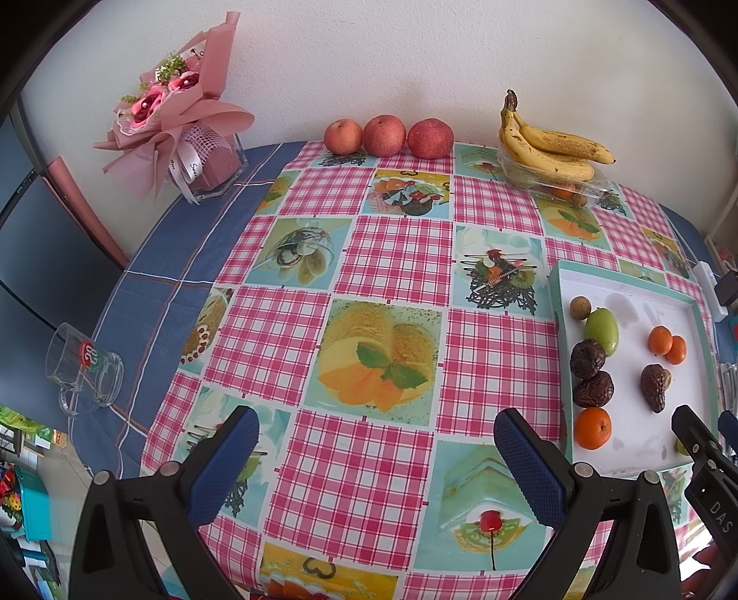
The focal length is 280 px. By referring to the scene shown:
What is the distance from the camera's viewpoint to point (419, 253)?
1.022 ft

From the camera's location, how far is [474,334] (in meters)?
0.26

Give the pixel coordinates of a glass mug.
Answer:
(83, 369)

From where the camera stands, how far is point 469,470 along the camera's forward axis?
0.20m

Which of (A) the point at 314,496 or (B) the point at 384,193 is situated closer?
(A) the point at 314,496

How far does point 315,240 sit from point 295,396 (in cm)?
19.2

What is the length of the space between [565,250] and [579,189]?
0.11 m

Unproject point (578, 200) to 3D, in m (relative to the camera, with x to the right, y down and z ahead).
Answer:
(0.315, -0.192, 0.320)

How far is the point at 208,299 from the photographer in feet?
1.03

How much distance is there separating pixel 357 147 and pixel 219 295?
0.34m

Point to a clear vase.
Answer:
[240, 158]

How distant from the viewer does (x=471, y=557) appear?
0.16 metres

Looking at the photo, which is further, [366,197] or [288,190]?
[288,190]

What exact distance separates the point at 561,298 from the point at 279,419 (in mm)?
293

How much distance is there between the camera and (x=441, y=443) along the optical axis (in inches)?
8.51

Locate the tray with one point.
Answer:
[623,416]

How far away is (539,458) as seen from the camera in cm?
6.9

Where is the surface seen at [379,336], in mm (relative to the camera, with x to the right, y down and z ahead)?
(6, 10, 268)

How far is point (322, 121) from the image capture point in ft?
1.48

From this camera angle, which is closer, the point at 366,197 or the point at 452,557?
the point at 452,557
